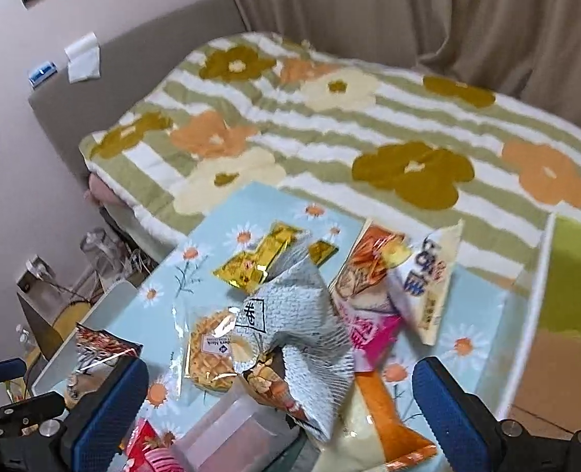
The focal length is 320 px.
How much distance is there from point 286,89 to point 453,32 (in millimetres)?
693

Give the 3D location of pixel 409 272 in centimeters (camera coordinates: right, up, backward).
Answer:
(9.9, -2.9, -24.8)

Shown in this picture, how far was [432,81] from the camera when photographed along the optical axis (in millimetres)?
970

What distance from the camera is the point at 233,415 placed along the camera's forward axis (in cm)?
22.1

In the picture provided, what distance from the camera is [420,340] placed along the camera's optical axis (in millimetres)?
275

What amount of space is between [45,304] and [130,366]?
1551mm

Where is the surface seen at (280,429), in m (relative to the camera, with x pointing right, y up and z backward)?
(-0.007, -0.153, -0.217)

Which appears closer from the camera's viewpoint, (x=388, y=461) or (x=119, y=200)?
(x=388, y=461)

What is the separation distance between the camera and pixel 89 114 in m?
1.009

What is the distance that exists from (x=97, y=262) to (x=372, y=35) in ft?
5.334

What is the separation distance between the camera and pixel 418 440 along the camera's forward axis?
18.3 centimetres

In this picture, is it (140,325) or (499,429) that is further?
(140,325)

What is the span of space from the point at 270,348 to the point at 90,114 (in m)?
1.276

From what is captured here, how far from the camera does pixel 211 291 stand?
0.356 m

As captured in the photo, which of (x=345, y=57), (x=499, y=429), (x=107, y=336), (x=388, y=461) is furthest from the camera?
(x=345, y=57)

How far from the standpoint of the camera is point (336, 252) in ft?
1.186

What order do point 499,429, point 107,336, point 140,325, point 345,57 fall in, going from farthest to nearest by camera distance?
point 345,57 → point 140,325 → point 107,336 → point 499,429

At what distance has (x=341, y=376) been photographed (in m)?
0.188

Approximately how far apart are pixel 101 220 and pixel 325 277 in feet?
4.393

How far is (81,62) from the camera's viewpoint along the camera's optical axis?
0.886 m

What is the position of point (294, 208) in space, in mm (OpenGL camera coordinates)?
(5, 37, -425)

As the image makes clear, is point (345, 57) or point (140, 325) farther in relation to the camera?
point (345, 57)

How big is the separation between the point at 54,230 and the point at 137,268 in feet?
1.516
